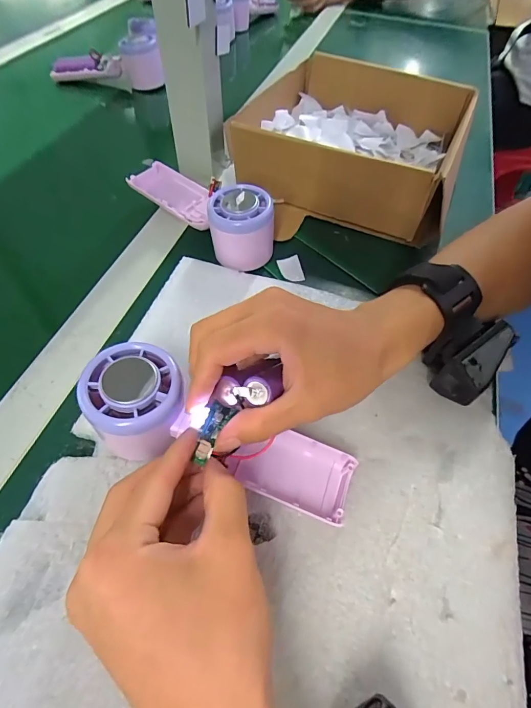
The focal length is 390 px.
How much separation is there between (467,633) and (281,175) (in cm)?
37.6

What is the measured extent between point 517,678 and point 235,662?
0.153 meters

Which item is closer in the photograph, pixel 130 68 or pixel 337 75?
pixel 337 75

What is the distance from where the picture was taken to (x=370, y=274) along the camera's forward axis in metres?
0.356

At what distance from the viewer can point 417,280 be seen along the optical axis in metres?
0.257

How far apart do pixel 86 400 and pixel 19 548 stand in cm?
9.2

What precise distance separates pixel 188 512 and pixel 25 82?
775mm

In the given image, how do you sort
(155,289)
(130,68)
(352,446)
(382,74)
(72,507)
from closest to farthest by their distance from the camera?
(72,507), (352,446), (155,289), (382,74), (130,68)

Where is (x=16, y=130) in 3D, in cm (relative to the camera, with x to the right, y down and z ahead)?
(-43.1, -38.8, 66.9)

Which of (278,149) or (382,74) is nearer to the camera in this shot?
(278,149)

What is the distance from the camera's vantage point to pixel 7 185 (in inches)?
25.70

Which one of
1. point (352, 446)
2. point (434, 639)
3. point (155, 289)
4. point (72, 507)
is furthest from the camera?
point (155, 289)

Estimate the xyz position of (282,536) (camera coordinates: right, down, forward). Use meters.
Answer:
(0.010, 0.107, 0.225)

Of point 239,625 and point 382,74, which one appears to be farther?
point 382,74

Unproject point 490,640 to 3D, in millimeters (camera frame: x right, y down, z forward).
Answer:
(115, 147, 198)

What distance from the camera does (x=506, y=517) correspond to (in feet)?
0.756

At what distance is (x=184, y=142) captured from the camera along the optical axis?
15.44 inches

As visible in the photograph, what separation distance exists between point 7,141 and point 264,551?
79.6 cm

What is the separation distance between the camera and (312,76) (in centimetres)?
48.7

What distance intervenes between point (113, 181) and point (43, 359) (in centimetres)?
48.3

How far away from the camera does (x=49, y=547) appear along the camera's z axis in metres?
0.215

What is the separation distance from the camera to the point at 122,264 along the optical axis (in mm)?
359

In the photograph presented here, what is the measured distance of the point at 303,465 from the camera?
0.788 ft
